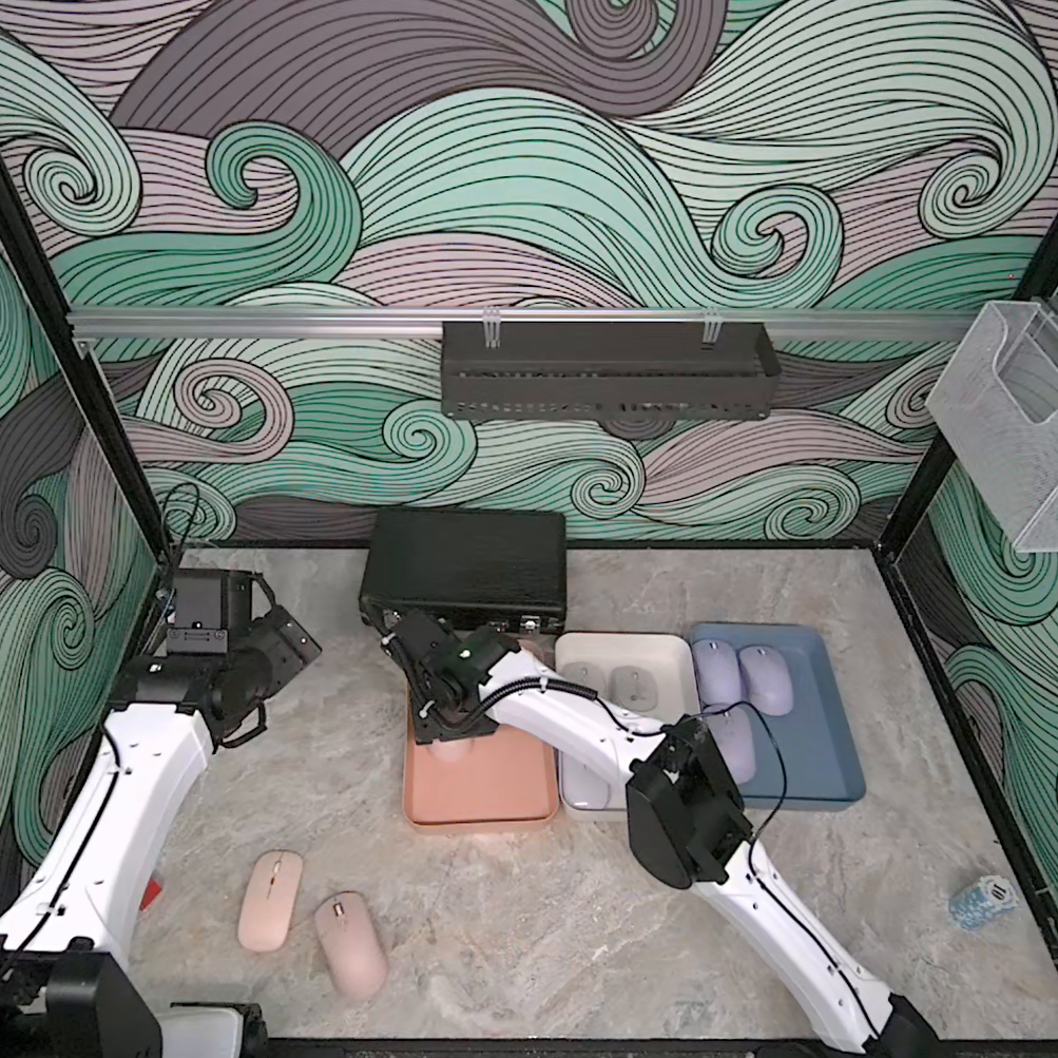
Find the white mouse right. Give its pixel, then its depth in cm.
(632, 688), 103.2 cm
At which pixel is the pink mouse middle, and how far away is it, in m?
(352, 947), 0.819 m
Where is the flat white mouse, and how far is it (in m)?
(583, 787), 0.950 m
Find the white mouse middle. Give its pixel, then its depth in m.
(591, 675), 1.055 m
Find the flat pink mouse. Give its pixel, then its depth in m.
(268, 911), 0.851 m
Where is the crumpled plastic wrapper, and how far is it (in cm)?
(994, 896), 80.9 cm
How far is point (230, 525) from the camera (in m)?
1.261
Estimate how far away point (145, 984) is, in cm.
82.0
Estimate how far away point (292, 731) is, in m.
1.022
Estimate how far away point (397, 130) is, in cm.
82.5
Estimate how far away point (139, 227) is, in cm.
90.6
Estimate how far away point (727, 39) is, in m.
0.764
